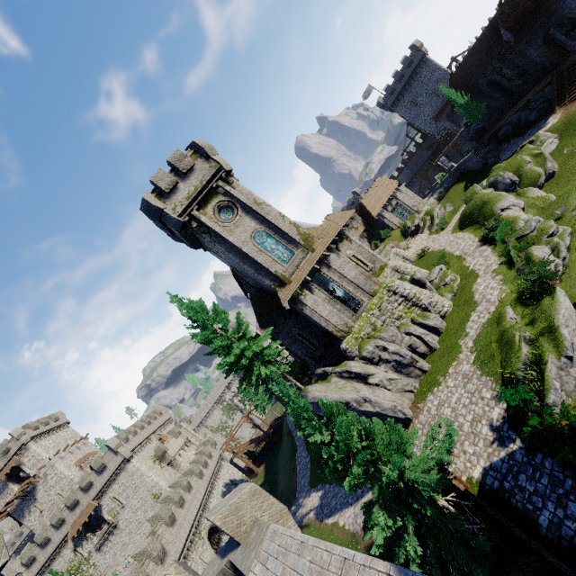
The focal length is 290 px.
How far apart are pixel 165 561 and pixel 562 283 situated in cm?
3564

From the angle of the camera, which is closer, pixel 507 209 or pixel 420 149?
pixel 507 209

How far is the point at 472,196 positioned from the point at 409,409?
2361 centimetres

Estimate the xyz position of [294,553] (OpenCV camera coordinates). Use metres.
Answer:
(0.12, 4.54, 4.94)

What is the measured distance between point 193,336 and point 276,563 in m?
18.4

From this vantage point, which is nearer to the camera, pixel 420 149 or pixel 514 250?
pixel 514 250

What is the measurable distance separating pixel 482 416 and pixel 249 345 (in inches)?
599

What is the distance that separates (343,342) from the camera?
23328 mm

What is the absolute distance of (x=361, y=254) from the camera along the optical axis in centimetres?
2772

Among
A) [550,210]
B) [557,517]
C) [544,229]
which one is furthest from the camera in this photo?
[550,210]

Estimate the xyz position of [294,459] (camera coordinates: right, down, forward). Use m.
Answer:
(0.90, 22.83, 38.34)

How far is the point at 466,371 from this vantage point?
16875mm

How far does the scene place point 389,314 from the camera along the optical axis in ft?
76.2

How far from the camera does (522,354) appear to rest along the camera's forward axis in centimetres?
1355

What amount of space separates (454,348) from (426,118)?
58.0 meters

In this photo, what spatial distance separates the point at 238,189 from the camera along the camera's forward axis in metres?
24.9

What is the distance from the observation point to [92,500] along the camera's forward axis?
143ft

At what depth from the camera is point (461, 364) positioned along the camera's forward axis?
17594 millimetres

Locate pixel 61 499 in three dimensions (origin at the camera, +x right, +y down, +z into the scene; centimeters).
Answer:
(-3792, 3536, 4825)

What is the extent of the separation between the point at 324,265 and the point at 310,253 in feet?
5.10

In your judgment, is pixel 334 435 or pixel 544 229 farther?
pixel 544 229

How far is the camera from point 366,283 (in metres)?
24.0

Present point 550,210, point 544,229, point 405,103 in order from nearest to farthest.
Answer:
point 544,229, point 550,210, point 405,103
